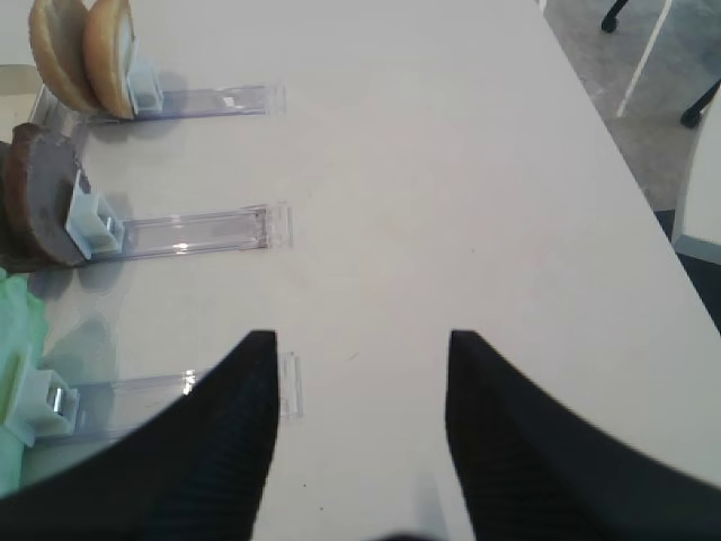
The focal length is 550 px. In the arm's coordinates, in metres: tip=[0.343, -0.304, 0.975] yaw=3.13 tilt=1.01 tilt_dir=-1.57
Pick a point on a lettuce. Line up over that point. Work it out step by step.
Lettuce: pixel (17, 328)
Going straight down, the gripper lands at: (365, 536)
Offset right in the picture ≈ -0.182 m
Offset up in the picture ≈ 0.087 m
Picture right, in the arm's axes = (cos(yaw), sin(yaw)) = (cos(3.13), sin(3.13)) = (-1.000, 0.012)
Picture up, in the arm's axes = (-sin(yaw), cos(yaw)) = (-0.012, -1.000)
Move = offset right * picture right + offset up * picture up = -0.182 * (-1.000, 0.012) + 0.087 * (-0.012, -1.000) = (0.181, -0.089) m
New position = tip + move = (0.343, -0.304) + (0.181, -0.089) = (0.524, -0.393) m
Distance to move = sqrt(0.181^2 + (-0.089)^2) = 0.202 m
Lined up before moving (within 0.02 m)? 0.202 >= 0.02, so no
